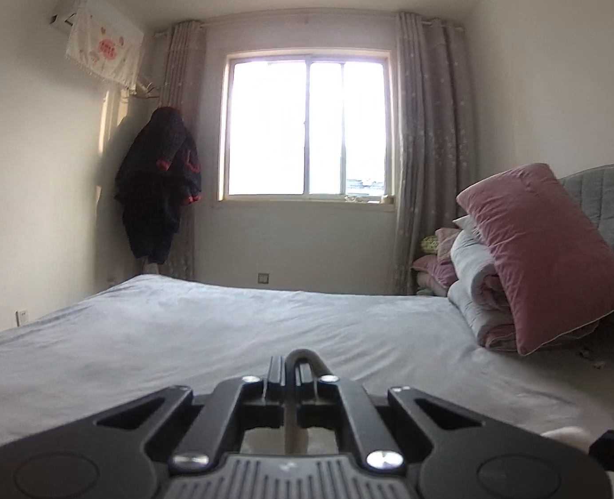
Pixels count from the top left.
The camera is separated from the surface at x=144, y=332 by 0.88 meters.
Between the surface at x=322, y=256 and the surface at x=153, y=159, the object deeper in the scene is the surface at x=322, y=256.
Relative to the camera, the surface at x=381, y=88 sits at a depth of 2.51 meters.
